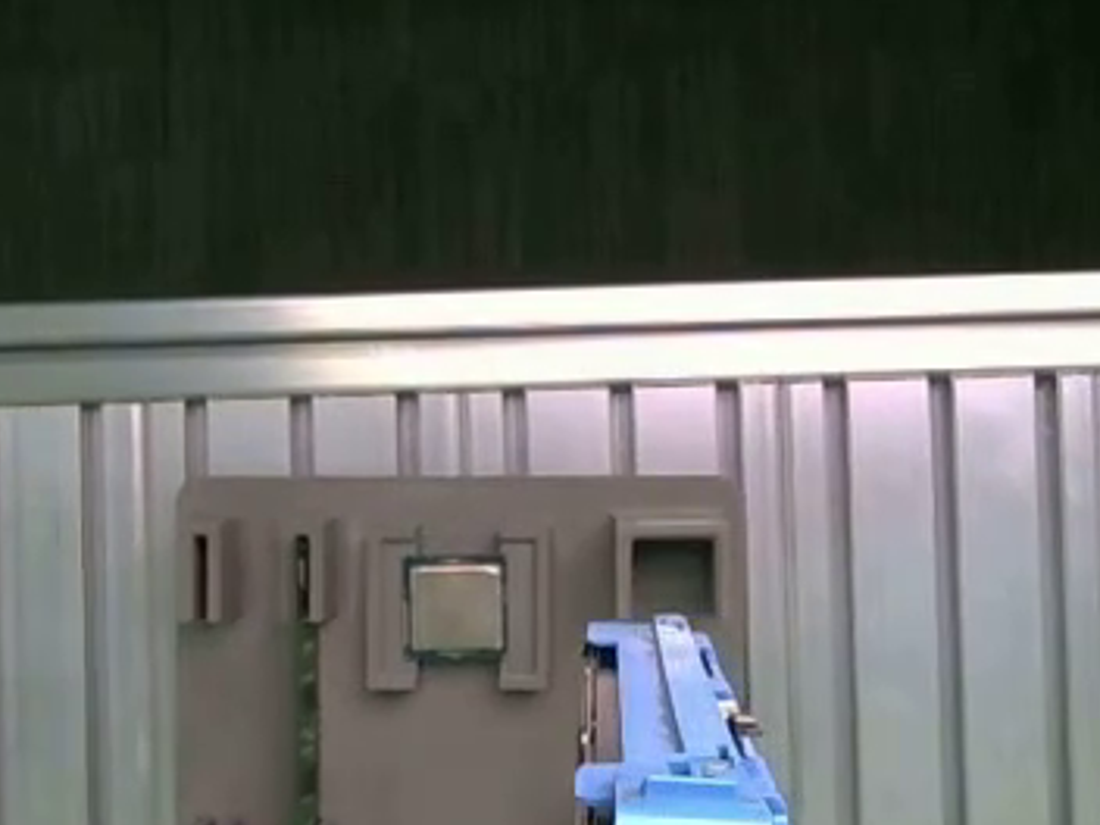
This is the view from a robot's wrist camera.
[request] How far should the jaws open to grab the small silver chip? Reply in plain English.
[reply] From the image, the width of the small silver chip is estimated at 3.3cm.
[request] What's the camera depth reading for the small silver chip? Reply in plain English.
[reply] From the viewpoint of this photo, the small silver chip is 43.8cm away.
